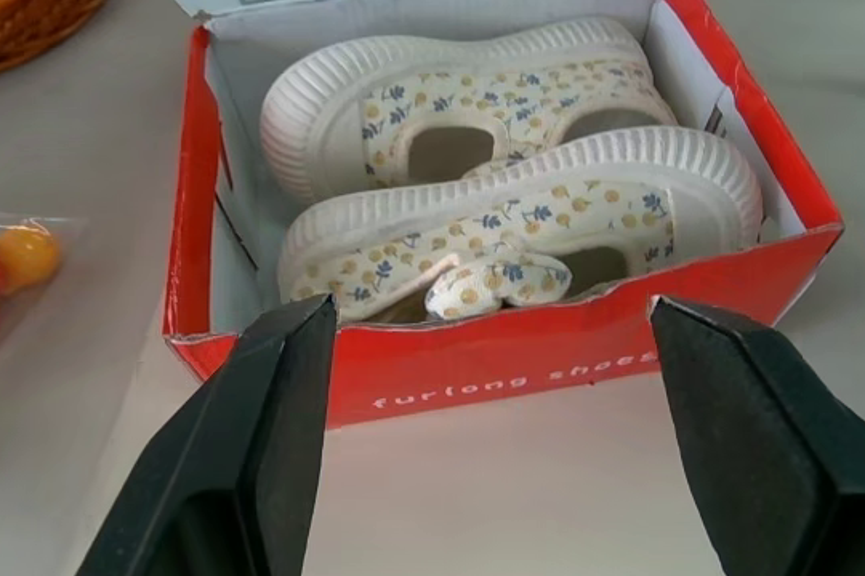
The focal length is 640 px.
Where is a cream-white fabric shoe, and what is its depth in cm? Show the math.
Location: (374, 112)
Edges: (261, 131), (651, 71)
Span in pixels = sqrt((651 - 261)^2 + (131 - 71)^2) = 395 px
Actual span ≈ 14.7 cm
Distance from the camera = focal length * actual span / span in pixels = 640 * 14.7 / 395 = 23.8 cm
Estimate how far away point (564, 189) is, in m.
0.20
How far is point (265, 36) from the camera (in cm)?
25.3
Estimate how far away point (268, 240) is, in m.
0.26
